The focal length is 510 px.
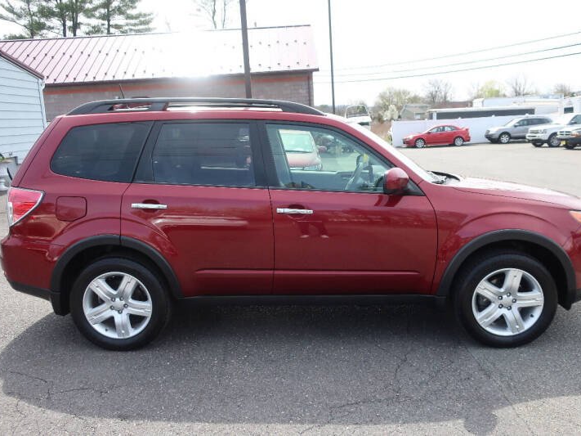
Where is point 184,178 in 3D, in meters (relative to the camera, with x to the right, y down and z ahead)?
(-0.77, -0.29, 3.74)

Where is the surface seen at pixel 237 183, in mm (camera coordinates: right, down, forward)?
(-384, -249, 3715)

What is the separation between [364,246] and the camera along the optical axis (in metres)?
3.62

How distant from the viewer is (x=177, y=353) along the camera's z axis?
3796 mm

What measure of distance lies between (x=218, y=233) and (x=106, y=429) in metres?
1.41

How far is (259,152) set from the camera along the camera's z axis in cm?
377

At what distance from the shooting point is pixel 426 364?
352 centimetres

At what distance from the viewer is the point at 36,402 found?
10.4 feet

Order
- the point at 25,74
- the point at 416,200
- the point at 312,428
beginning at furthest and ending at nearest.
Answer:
the point at 25,74, the point at 416,200, the point at 312,428

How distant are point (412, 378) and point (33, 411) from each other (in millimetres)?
2334

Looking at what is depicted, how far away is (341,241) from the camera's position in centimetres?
362

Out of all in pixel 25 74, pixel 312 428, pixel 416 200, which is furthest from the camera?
pixel 25 74

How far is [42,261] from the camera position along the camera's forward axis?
3.76 metres

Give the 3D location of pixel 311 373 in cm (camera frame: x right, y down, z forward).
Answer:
(14, 104, 344)

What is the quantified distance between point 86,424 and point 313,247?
1778 mm

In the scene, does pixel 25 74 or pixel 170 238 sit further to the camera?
pixel 25 74

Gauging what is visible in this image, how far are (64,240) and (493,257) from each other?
3070 millimetres

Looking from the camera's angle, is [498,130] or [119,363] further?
[498,130]

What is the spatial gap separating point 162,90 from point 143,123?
21.2 m

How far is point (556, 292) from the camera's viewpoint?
3686mm

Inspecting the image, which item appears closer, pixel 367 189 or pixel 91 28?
pixel 367 189

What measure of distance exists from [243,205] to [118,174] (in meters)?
0.97

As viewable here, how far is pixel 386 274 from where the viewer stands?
3.67 metres
